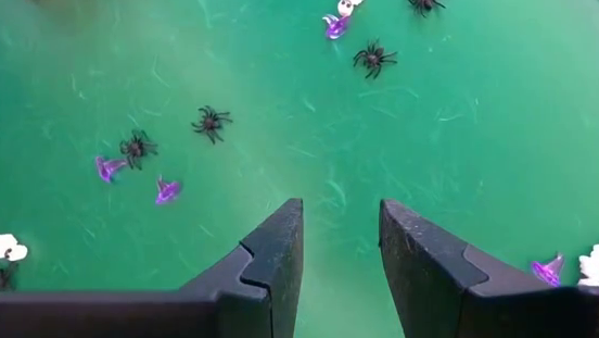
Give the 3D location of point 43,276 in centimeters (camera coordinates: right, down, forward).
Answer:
(-21.5, 9.0, 30.7)

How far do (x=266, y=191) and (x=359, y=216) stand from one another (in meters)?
0.075

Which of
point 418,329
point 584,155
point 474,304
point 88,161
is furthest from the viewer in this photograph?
point 88,161

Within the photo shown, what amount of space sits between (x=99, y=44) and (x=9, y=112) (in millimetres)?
107

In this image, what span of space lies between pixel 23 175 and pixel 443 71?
372 mm

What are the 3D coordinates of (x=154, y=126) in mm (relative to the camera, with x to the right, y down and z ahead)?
(-124, -36, 307)

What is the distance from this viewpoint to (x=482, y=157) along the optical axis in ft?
0.826

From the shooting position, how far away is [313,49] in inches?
11.34

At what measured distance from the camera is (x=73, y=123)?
32.3 centimetres

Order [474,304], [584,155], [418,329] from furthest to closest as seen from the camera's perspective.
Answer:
[584,155] → [418,329] → [474,304]

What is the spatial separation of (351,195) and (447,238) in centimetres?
19.0

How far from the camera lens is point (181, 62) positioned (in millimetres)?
310

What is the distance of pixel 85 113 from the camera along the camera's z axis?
32.2 centimetres

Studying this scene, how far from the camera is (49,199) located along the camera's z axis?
12.46 inches

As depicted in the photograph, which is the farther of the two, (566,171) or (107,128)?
(107,128)

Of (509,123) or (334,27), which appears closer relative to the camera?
(509,123)

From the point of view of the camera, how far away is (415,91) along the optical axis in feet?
0.877

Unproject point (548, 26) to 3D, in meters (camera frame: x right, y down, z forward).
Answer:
(0.189, -0.108, 0.254)

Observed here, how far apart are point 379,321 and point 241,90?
0.208 metres

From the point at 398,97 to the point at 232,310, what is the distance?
25.4 centimetres

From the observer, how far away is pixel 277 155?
0.282 meters

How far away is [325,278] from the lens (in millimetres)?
263

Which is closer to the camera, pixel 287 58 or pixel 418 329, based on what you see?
pixel 418 329
